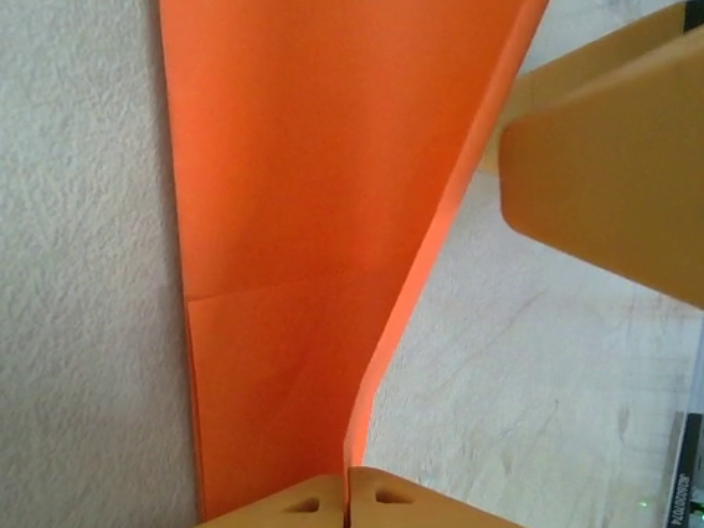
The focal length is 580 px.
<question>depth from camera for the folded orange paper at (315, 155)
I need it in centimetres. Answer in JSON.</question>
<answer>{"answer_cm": 9.2}</answer>
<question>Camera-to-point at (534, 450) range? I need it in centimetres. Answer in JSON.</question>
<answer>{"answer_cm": 18.8}</answer>
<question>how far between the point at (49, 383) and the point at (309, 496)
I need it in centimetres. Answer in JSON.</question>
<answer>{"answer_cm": 3.8}</answer>
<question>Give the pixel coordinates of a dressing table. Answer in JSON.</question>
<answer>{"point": null}</answer>
